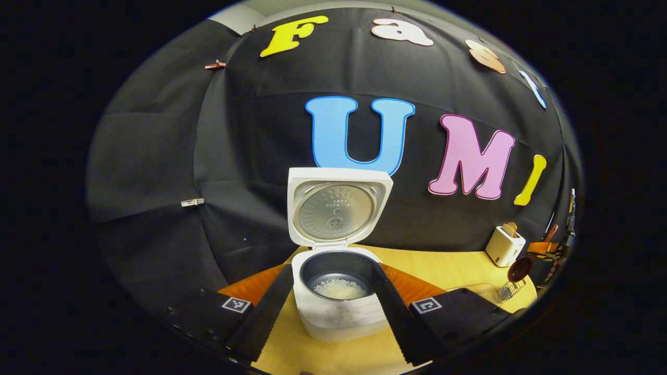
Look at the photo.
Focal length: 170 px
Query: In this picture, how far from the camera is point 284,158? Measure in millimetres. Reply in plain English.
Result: From the viewpoint of this photo, point 284,158 is 564 millimeters away.
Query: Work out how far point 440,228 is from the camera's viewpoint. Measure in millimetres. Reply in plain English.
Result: In this image, the depth of point 440,228 is roughly 574 millimeters.
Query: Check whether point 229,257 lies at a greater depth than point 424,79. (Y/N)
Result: Y
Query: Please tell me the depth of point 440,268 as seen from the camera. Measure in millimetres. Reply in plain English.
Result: Point 440,268 appears at a camera distance of 538 millimeters.
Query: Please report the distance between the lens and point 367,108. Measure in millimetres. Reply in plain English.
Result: The depth of point 367,108 is 434 millimeters.
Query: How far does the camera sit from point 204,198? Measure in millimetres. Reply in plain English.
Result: The camera is separated from point 204,198 by 542 millimeters.
